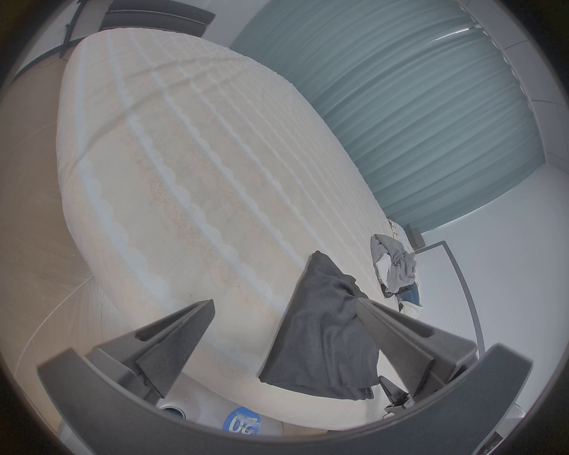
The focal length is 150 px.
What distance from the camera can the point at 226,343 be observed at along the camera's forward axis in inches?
4.74

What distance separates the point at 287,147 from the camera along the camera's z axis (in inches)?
14.65

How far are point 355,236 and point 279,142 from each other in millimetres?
347

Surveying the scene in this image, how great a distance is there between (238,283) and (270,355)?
8.7 cm

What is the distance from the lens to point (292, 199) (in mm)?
291

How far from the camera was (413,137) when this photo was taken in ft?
3.359

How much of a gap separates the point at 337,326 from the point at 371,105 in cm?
171.8

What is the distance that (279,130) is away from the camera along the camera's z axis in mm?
383

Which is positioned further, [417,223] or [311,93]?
[417,223]

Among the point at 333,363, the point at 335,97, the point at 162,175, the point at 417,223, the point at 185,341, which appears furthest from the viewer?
the point at 417,223

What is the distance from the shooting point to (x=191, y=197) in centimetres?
15.5

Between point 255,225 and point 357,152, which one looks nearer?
point 255,225

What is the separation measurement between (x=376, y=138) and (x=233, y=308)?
66.93 inches

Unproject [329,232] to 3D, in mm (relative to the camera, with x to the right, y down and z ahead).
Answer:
(107, 11, 344)

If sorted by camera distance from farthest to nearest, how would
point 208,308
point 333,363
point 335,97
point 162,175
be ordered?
point 335,97
point 333,363
point 162,175
point 208,308

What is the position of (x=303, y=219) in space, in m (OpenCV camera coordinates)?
(0.039, -0.016, 0.290)

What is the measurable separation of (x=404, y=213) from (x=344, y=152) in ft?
3.275

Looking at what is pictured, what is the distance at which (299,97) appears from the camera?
88.0 cm

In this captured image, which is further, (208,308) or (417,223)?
(417,223)

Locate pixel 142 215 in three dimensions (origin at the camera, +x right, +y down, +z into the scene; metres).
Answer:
(-0.132, -0.011, 0.113)

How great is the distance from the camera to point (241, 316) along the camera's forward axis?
0.143 m

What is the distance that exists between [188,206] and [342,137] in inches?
64.36

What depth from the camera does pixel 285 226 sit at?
0.811ft
